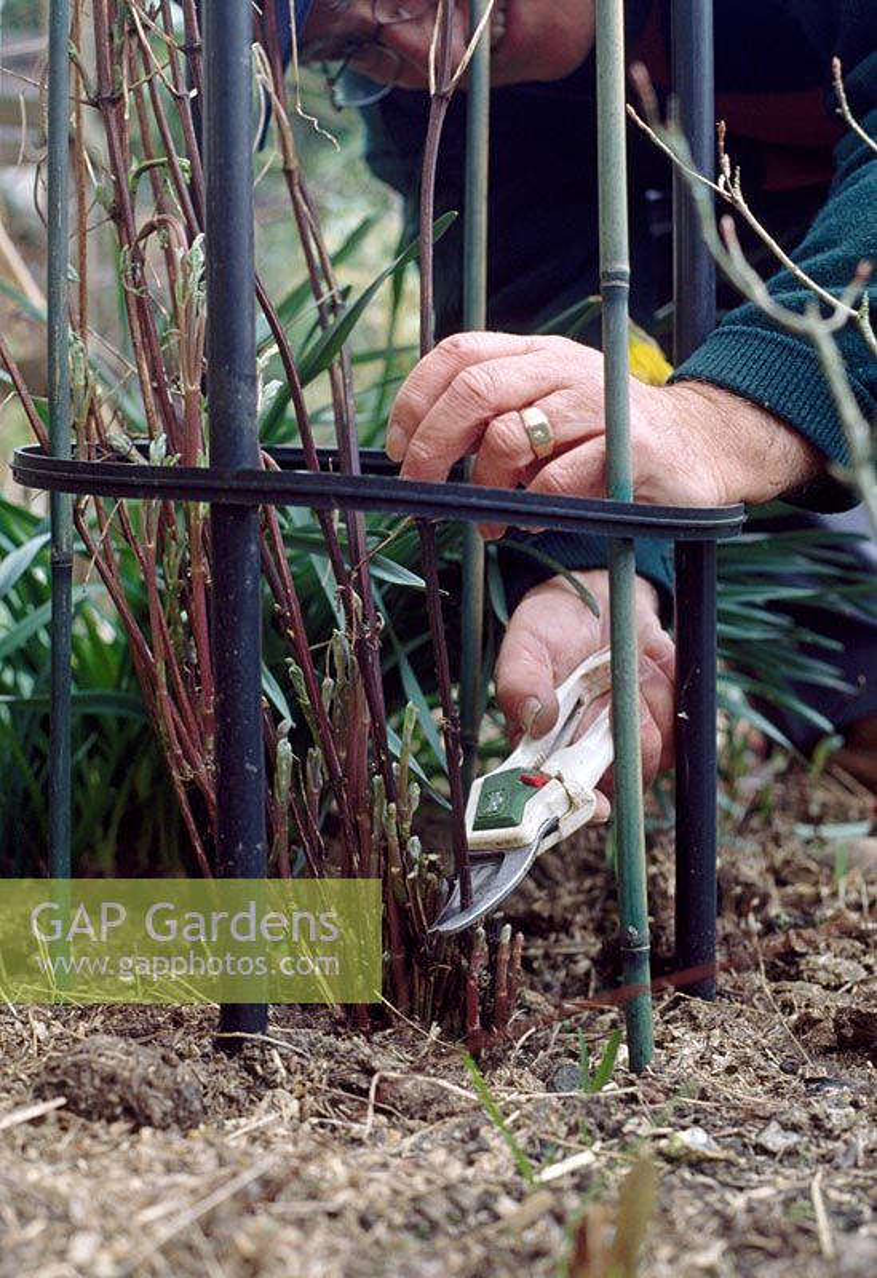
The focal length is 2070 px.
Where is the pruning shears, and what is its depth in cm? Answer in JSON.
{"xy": [534, 796], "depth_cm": 89.1}
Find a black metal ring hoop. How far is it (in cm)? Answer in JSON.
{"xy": [377, 496], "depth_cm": 77.8}
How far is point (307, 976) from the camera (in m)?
0.908
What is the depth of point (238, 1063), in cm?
82.1
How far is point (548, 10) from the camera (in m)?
1.219
